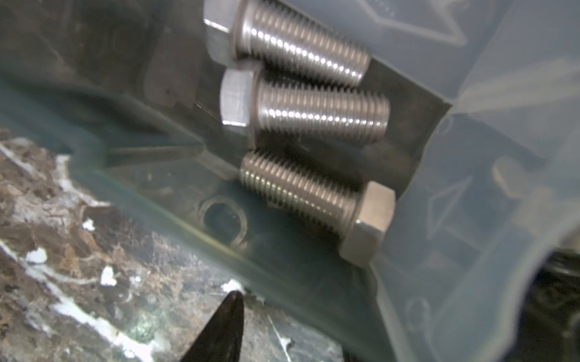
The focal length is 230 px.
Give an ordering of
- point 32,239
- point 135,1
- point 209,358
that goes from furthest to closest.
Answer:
point 32,239 → point 135,1 → point 209,358

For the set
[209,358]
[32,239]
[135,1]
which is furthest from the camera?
[32,239]

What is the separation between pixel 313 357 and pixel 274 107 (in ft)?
0.343

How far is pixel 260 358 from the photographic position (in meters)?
0.109

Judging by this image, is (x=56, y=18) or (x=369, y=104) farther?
(x=56, y=18)

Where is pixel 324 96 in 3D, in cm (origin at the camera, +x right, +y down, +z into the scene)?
(1.0, -2.4, 6.8)

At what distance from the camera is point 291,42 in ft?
0.215

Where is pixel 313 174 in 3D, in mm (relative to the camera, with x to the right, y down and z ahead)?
(8, -2, 76)

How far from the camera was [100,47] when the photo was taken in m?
0.090

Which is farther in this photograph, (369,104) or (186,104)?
(186,104)

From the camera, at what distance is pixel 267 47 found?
0.215 ft

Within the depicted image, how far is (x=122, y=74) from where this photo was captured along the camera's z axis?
9.2 cm

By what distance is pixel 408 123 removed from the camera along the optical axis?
7.9 centimetres

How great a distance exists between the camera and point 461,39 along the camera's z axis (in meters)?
0.075

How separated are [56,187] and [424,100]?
0.162 m

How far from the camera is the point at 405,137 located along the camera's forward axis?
0.080m

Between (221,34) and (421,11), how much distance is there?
6.7 cm

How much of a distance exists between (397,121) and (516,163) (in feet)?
0.134

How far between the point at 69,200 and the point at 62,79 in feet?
0.168

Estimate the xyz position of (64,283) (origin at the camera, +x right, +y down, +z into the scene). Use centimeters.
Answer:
(-11.3, 4.8, 11.6)

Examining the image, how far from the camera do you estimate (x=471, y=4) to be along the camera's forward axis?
7.3 cm

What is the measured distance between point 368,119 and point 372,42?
1.24 inches
